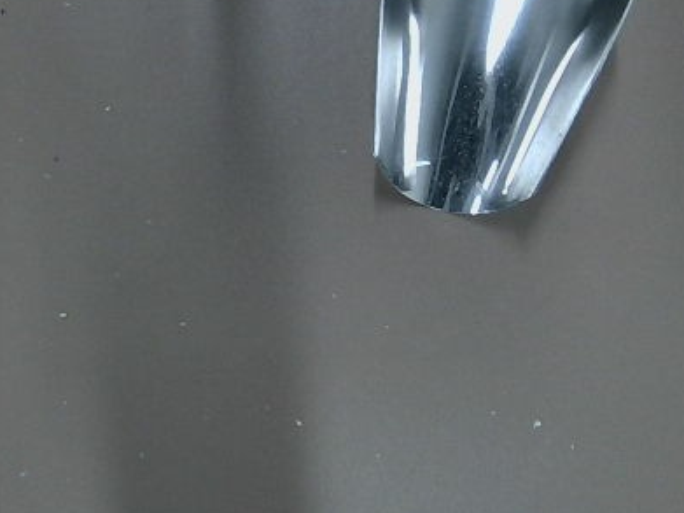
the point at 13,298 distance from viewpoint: 36.6 centimetres
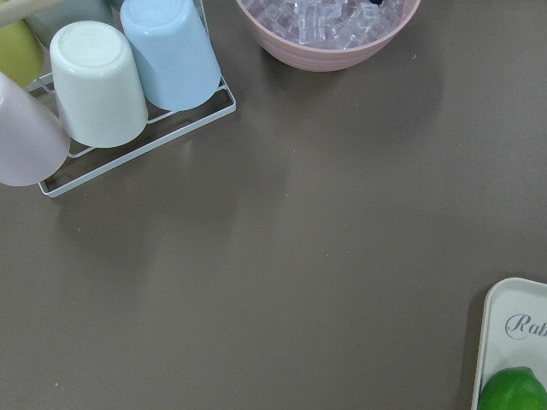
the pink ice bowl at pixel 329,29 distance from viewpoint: 40.7 centimetres
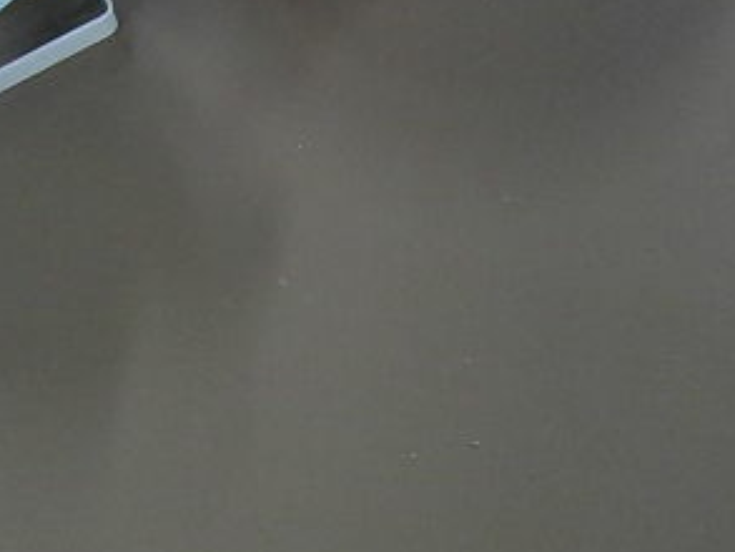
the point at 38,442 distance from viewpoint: 40.3 centimetres
